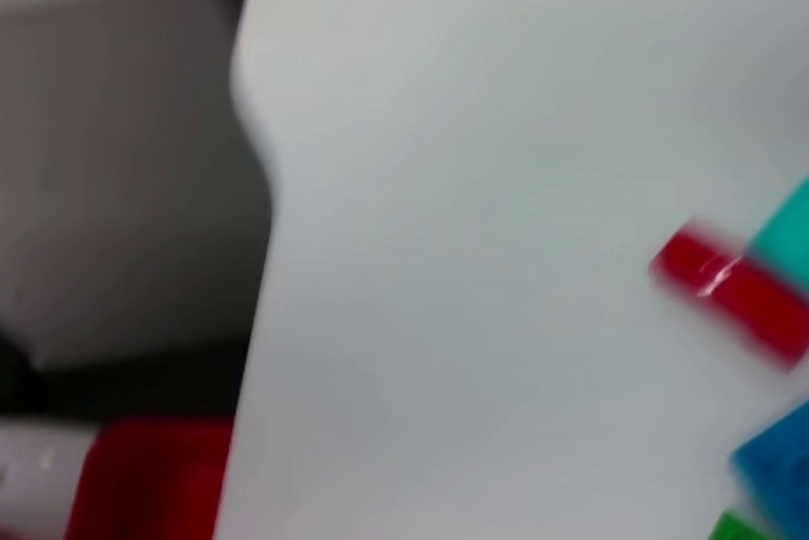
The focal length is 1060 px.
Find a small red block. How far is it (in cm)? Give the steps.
Pixel: (729, 282)
Edge pixels: (725, 313), (758, 264)
Span in pixels = √((758 − 725)² + (313 − 264)²) = 59 px
True span ≈ 1.7 cm
Depth = focal length × true span / span in pixels = 1060 × 1.7 / 59 = 30.5 cm
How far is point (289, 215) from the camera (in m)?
0.331
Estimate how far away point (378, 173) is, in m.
0.335
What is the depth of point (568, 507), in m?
0.287
